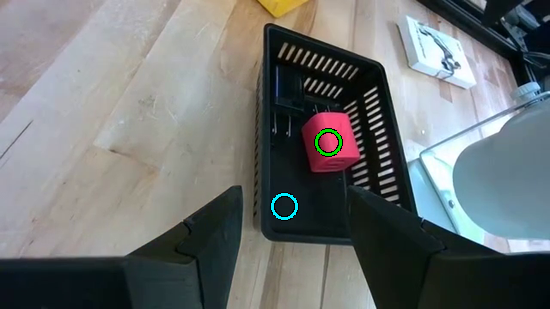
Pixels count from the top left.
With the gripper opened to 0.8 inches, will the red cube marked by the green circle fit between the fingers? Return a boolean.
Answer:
False
